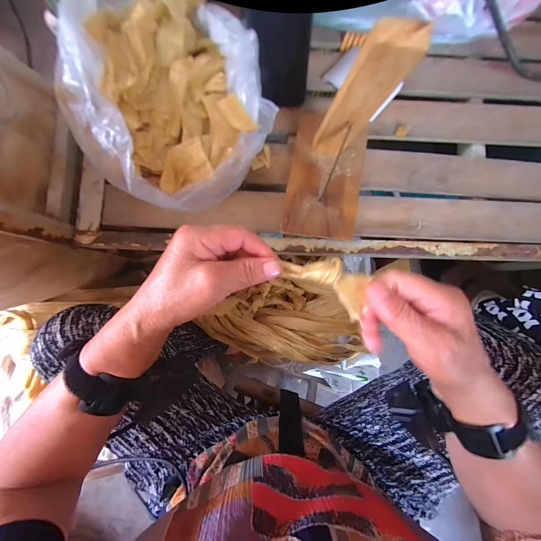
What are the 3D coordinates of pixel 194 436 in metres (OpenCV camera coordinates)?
(-0.105, 0.230, 0.327)

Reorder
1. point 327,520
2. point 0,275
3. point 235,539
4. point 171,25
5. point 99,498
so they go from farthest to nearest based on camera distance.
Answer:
point 99,498
point 0,275
point 171,25
point 327,520
point 235,539

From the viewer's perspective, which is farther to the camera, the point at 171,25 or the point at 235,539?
the point at 171,25

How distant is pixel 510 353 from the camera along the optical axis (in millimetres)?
306

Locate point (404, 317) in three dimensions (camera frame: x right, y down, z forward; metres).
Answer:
(0.093, 0.032, 0.164)

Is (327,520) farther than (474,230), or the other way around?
(474,230)

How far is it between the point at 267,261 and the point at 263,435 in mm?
263

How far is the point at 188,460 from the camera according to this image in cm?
32.1

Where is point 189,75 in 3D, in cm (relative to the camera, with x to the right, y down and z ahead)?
(-9.6, -23.2, 28.0)

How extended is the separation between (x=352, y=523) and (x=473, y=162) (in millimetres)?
474

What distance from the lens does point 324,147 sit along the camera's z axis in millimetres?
310

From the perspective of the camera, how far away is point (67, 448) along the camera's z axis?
188 mm

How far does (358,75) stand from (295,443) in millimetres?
433

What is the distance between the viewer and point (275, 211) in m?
0.340

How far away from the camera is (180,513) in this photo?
208 millimetres

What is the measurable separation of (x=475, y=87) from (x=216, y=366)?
75.6 cm

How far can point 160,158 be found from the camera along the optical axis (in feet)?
0.973

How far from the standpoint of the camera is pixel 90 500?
25.25 inches

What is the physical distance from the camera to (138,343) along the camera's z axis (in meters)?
0.181

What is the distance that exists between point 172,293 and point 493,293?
0.744 meters

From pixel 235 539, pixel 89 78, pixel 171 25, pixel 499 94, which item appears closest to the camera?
pixel 235 539

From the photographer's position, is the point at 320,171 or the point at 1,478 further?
the point at 320,171

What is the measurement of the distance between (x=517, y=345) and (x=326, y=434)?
0.916ft
